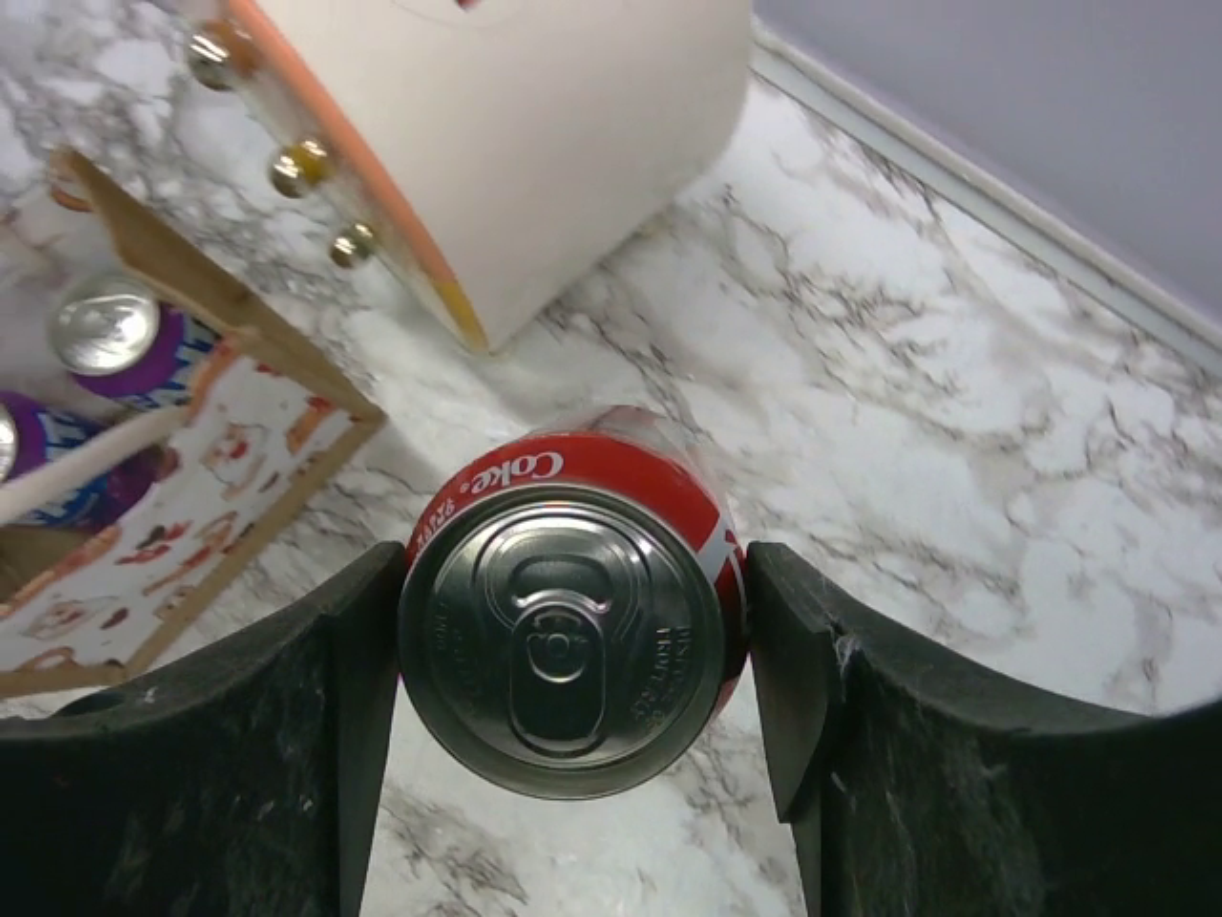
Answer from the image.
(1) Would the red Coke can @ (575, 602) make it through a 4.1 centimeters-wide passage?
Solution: No.
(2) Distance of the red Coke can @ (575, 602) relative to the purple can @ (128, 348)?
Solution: About 33.2 centimeters.
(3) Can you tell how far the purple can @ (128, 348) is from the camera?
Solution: Approximately 35.2 centimeters.
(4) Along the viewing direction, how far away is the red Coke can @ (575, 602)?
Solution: The depth is 11.9 centimeters.
